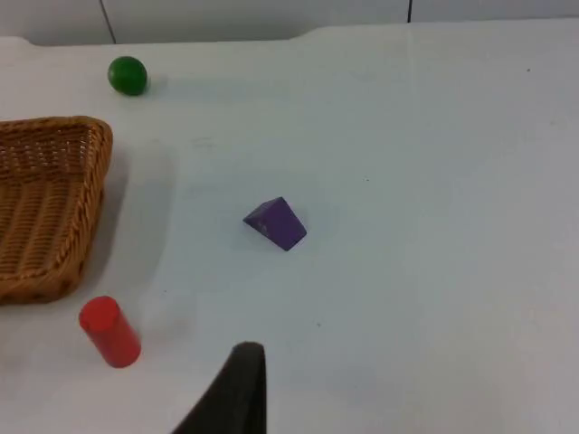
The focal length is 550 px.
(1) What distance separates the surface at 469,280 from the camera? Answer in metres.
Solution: Roughly 0.467 m.
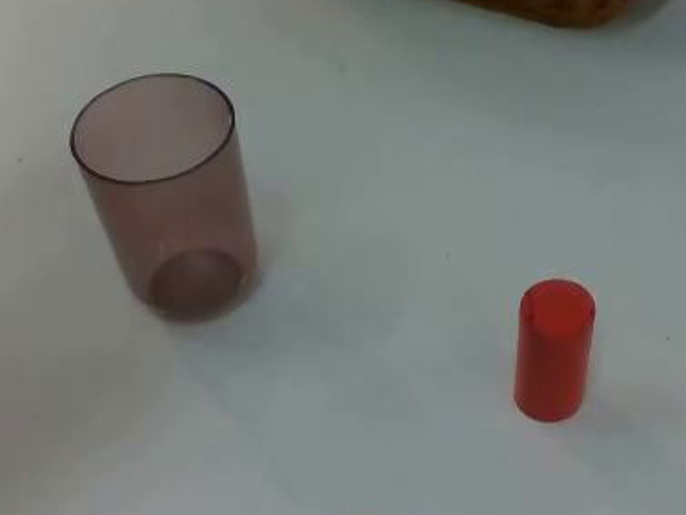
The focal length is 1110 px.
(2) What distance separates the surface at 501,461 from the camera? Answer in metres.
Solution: Roughly 0.452 m.
